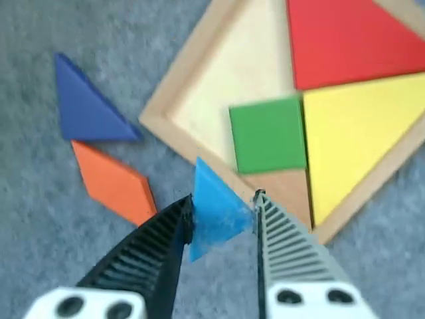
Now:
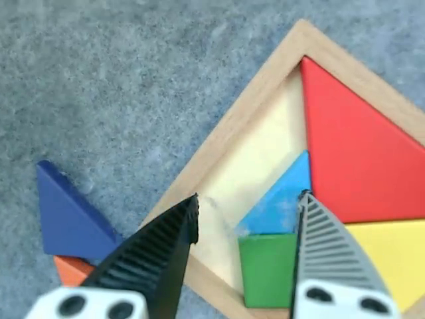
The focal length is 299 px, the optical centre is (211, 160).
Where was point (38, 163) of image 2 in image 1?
[57, 55]
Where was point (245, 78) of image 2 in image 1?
out of view
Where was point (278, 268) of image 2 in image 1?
[266, 132]
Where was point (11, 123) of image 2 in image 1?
[32, 25]
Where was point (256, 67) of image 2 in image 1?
out of view
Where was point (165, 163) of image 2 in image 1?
[167, 51]
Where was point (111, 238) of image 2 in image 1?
[122, 120]
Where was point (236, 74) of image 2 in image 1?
out of view
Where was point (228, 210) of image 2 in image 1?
[223, 89]
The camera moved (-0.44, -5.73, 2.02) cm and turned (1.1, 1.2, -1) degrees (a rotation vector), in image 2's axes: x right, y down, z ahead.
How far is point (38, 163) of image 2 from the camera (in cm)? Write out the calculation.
In image 1: (57, 55)
Lens distortion: small
Without the rotation = (57, 55) rotated by (-1.1, -1.2, 1) degrees = (52, 58)
Shift in y = 58 − 163 = -105 px
Pixels from centre = 58 − 160 = -102 px
Depth = (focal length × move down − pixels from centre × move ahead) ÷ shift = (299 × (-5.73) − (-102) × 2.02) ÷ (-105) = (-1713.27 − (-206.04)) ÷ (-105) = -1507.23 ÷ (-105) = 14.4 cm
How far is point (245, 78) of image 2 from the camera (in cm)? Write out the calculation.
In image 1: out of view, so can't triangulate
Depth ≈ 12.8 cm
